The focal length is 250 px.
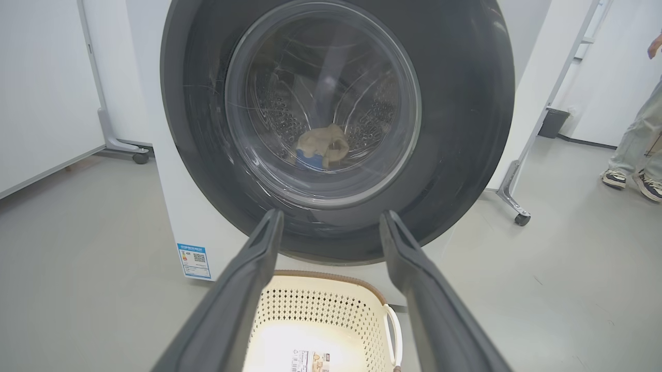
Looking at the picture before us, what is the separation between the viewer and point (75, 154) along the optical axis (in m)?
0.920

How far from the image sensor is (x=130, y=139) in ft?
3.363

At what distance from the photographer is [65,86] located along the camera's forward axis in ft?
2.644

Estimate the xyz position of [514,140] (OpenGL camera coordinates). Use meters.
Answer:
(0.808, 0.173, -1.078)

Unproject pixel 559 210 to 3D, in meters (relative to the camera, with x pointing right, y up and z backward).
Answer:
(1.146, -0.151, -1.211)

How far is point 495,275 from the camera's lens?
0.787m

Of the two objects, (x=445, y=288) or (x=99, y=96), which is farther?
(x=99, y=96)

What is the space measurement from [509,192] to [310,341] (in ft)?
3.766

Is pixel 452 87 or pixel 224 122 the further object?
pixel 224 122

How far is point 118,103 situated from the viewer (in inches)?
37.26

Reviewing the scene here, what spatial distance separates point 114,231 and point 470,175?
0.967 metres

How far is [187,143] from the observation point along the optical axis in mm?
390

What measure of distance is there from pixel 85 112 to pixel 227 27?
95.8cm

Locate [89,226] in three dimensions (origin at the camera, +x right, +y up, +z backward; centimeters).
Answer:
(-75.8, -14.6, -76.1)

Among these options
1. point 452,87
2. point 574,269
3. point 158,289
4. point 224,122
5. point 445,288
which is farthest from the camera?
point 574,269

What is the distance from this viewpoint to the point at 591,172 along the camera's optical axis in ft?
5.794

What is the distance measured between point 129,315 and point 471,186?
0.731 m

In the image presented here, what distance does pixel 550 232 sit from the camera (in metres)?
1.035

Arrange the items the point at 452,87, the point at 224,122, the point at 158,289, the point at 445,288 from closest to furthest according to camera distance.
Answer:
the point at 445,288
the point at 452,87
the point at 224,122
the point at 158,289

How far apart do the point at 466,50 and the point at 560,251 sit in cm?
106.2

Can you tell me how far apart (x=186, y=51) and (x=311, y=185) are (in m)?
0.290

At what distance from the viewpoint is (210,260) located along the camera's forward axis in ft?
1.901
